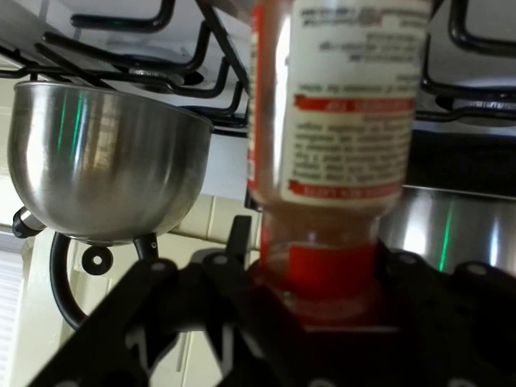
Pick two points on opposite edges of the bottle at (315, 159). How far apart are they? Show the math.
Physical span ≈ 4.3 cm
Edge pixels: (247, 157), (406, 163)
Apparent span = √((406 - 247)² + (163 - 157)²) = 159 px
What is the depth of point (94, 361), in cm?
8.3
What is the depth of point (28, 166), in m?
0.341
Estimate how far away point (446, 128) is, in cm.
28.5
